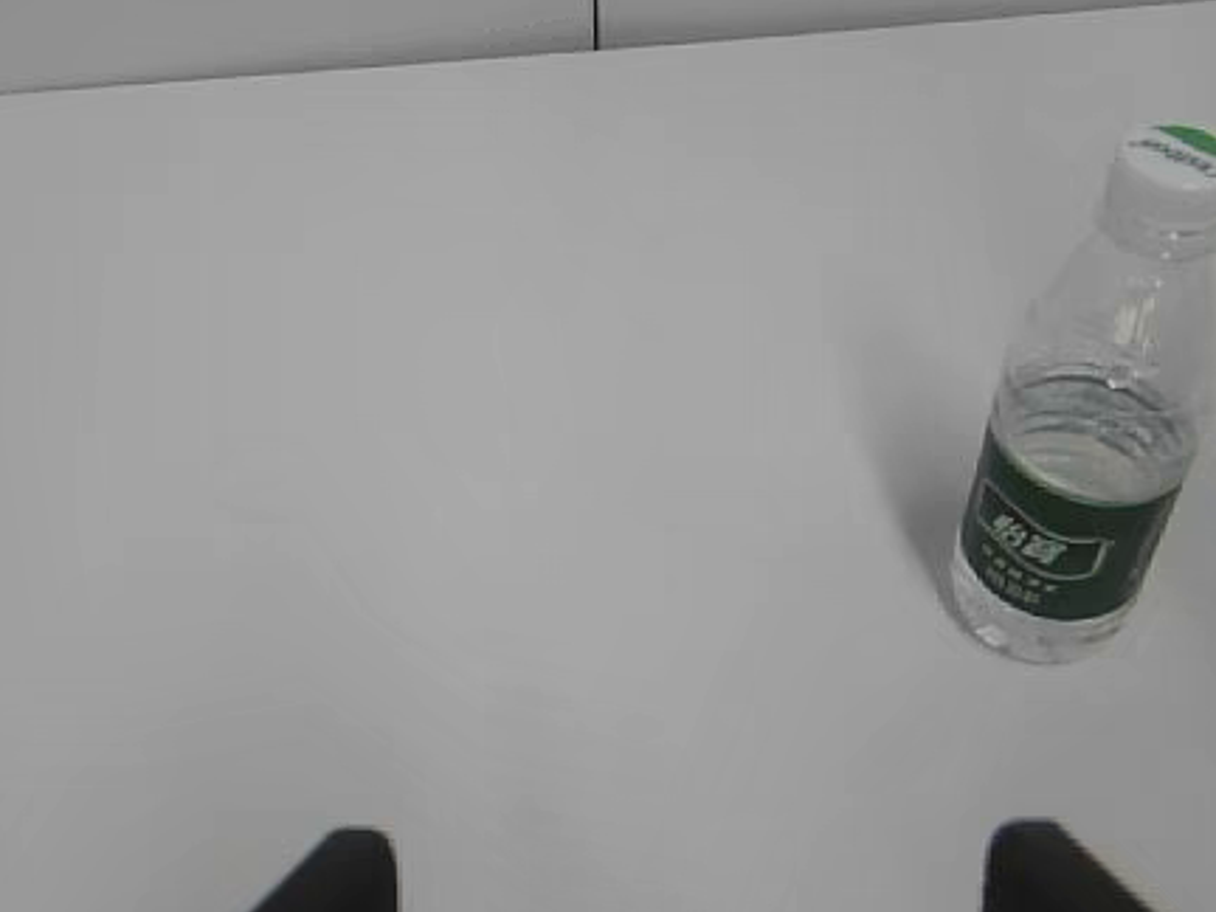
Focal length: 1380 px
the bottle width ... 5.4cm.
